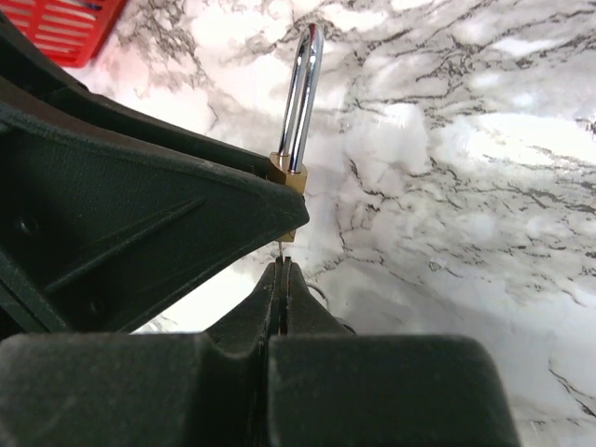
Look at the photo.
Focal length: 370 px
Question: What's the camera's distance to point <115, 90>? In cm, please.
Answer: 37.7 cm.

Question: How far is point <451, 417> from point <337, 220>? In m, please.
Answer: 0.152 m.

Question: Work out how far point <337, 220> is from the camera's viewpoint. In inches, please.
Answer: 7.1 in.

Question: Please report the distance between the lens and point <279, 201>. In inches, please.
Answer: 4.7 in.

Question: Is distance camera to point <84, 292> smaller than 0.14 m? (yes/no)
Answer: Yes.

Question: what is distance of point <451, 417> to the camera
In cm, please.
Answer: 2.9 cm.

